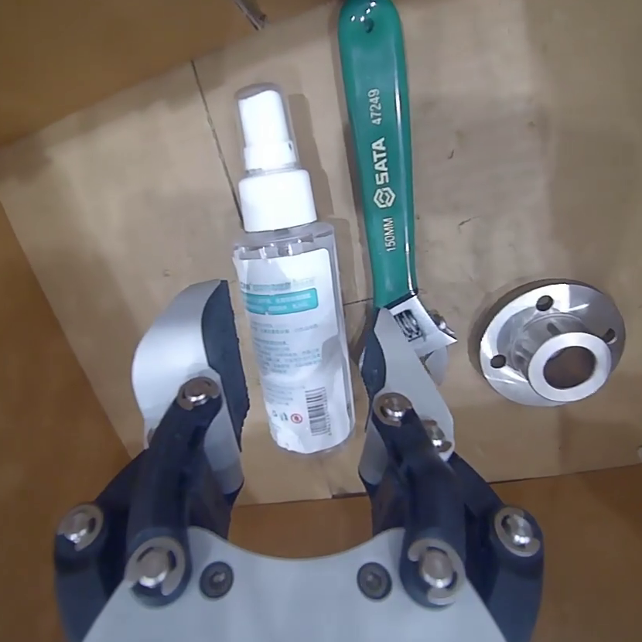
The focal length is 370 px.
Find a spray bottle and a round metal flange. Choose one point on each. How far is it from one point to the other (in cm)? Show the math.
Spray bottle: at (283, 254), depth ≈ 12.2 cm
Round metal flange: at (551, 345), depth ≈ 13.2 cm
Difference across the image ≈ 10.1 cm
Depth difference = 13.2 - 12.2 = 1.0 cm
Distance = √(difference across the image² + depth difference²) = √(10.1² + 1.0²) = 10.1 cm
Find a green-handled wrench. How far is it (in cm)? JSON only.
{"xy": [372, 47], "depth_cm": 11.7}
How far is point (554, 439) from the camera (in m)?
0.171
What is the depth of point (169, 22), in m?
0.099
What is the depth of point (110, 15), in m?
0.086
